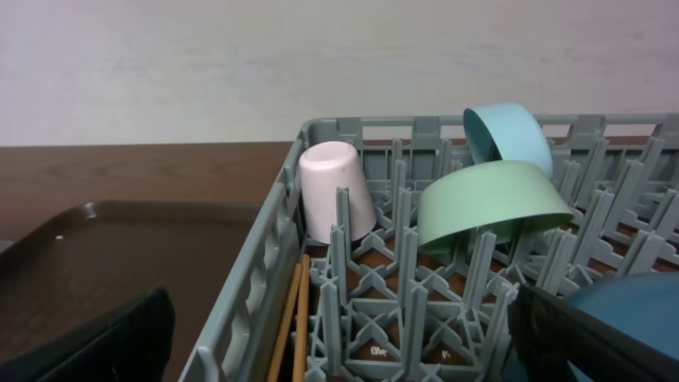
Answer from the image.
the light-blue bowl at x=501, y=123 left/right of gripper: right
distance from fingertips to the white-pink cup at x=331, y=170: 22.6cm
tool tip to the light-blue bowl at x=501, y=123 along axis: 24.9cm
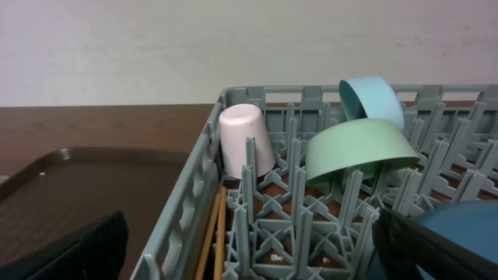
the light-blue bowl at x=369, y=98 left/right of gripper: right
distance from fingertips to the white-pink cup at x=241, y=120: 22.9cm
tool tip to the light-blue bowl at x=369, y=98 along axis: 24.1cm
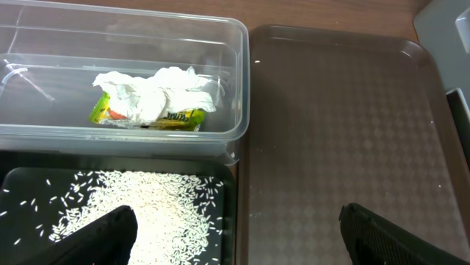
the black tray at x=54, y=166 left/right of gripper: left
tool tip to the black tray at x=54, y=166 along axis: 15.4cm
